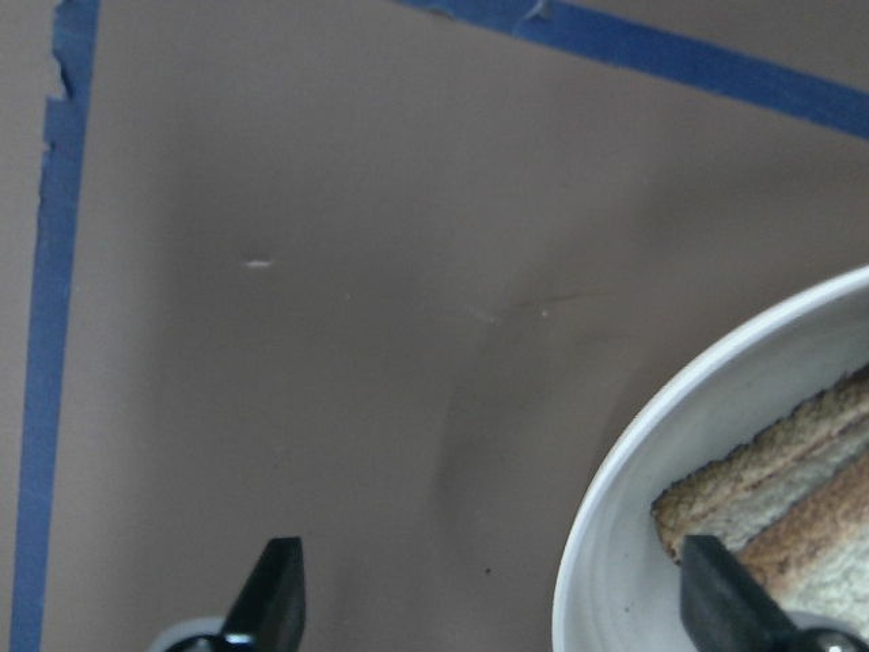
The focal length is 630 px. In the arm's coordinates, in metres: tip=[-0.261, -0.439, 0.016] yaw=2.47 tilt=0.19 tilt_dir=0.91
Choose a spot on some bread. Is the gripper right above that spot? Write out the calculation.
Bread: pixel (785, 499)
Spot straight below the gripper: (481, 500)
Error right in the picture: about 0.077 m
Error up in the picture: about 0.011 m
Picture right, in the arm's axes = (cos(yaw), sin(yaw)) = (cos(2.47), sin(2.47)) = (-0.783, 0.622)
Picture up, in the arm's axes = (-sin(yaw), cos(yaw)) = (-0.622, -0.783)
Move = error right * picture right + error up * picture up = 0.077 * (-0.783, 0.622) + 0.011 * (-0.622, -0.783) = (-0.067, 0.039) m
Goal = tip + move = (-0.261, -0.439) + (-0.067, 0.039) = (-0.328, -0.400) m
Distance to move = sqrt((-0.067)^2 + 0.039^2) = 0.078 m
Lined up (within 0.02 m)? 0.078 >= 0.02, so no
